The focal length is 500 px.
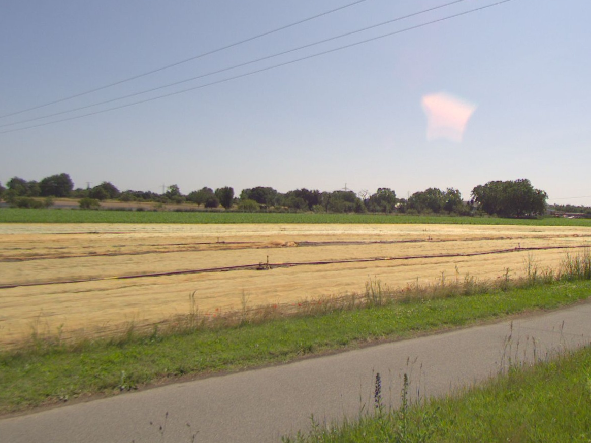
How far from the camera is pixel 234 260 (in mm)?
22333

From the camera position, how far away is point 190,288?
14307mm

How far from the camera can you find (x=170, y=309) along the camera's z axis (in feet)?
34.0

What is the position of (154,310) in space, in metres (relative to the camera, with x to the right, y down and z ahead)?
(-2.69, 1.67, 10.18)

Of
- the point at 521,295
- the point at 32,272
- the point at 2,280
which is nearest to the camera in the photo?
the point at 521,295

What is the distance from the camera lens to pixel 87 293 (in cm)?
1343

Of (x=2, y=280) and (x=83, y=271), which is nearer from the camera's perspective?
(x=2, y=280)

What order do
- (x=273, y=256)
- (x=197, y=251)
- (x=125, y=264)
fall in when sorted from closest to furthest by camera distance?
(x=125, y=264) → (x=273, y=256) → (x=197, y=251)

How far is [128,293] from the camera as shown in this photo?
44.9 ft

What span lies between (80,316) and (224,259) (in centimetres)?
1316

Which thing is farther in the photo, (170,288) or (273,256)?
(273,256)

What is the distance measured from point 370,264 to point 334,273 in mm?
3935

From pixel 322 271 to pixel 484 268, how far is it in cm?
619

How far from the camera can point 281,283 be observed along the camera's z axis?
1404 centimetres

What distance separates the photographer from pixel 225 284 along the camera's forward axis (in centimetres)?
1492

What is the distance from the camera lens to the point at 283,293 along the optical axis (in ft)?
40.6

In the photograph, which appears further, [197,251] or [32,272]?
[197,251]

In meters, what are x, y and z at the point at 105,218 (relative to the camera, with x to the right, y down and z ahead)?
(-28.37, -0.45, 80.43)

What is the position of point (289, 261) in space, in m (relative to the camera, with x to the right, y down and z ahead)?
(-0.22, 1.61, 21.49)

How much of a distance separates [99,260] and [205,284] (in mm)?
10345

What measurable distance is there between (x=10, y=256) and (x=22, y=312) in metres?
18.4

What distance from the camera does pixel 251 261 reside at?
21.5 meters

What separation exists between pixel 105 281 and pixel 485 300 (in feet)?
37.1
